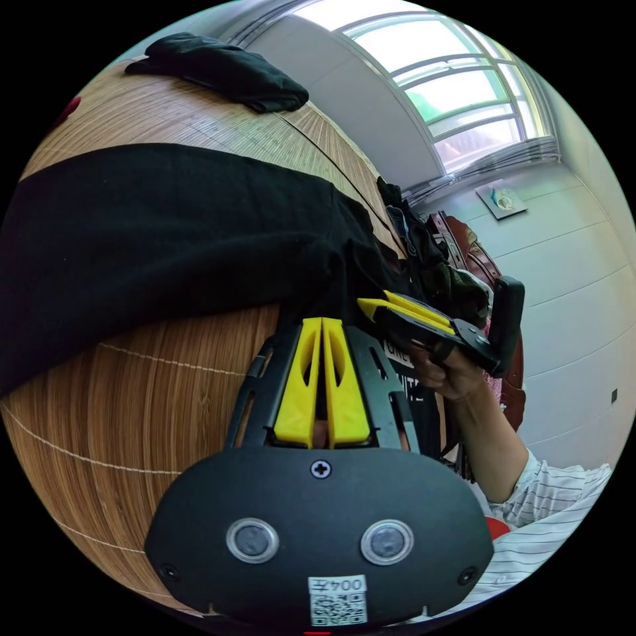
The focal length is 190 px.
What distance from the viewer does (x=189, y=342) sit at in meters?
0.13

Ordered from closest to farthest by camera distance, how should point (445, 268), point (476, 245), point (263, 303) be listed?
point (263, 303), point (445, 268), point (476, 245)

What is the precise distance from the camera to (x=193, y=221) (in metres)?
0.14

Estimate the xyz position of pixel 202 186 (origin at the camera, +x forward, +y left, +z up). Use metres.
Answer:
(0.154, 0.141, 0.161)

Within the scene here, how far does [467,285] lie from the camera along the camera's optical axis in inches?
29.61

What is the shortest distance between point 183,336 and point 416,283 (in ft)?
2.90

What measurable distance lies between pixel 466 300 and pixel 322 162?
0.87 metres

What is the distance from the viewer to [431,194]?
2206mm

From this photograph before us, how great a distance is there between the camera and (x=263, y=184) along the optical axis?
0.23 metres

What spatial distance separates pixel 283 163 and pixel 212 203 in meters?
0.22

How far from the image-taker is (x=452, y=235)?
6.101 ft

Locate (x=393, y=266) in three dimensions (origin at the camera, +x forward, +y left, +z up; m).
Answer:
(0.546, -0.222, 0.183)

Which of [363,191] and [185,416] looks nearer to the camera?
[185,416]

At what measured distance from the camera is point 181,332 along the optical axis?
127mm

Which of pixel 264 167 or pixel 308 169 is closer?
pixel 264 167

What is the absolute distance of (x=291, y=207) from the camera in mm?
254

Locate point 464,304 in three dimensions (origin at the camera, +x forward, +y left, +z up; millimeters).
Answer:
(756, -694, 100)

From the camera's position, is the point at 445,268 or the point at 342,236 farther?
the point at 445,268

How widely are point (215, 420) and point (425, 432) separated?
1.779 feet

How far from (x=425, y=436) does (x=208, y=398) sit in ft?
1.81

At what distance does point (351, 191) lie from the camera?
50.9 centimetres

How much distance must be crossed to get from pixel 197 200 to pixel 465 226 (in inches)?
115.19

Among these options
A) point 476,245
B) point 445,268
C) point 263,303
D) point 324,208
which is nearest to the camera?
point 263,303
